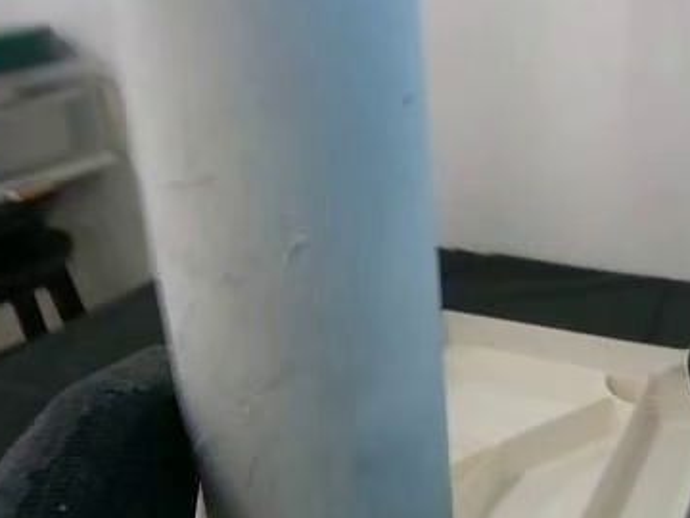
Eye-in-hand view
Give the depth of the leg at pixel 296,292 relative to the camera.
7.2 cm

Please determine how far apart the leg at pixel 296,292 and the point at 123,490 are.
2.4 cm

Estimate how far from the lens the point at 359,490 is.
7.7 cm

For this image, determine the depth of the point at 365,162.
7.2 cm

